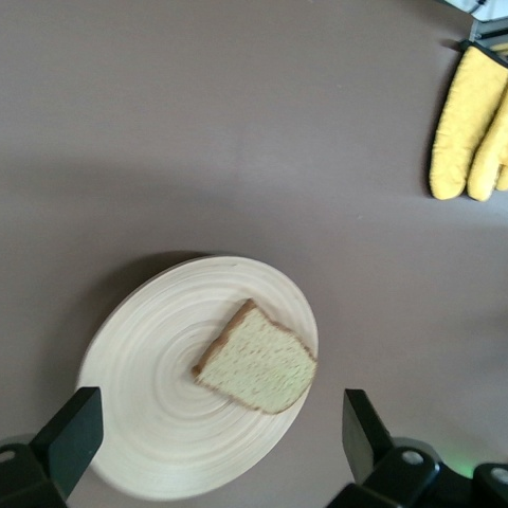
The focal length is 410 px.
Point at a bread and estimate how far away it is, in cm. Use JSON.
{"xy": [256, 362], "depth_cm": 51.0}
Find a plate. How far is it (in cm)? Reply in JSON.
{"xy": [149, 424], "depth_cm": 47.9}
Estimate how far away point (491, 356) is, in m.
0.903
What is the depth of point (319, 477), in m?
0.685
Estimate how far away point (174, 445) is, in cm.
50.2
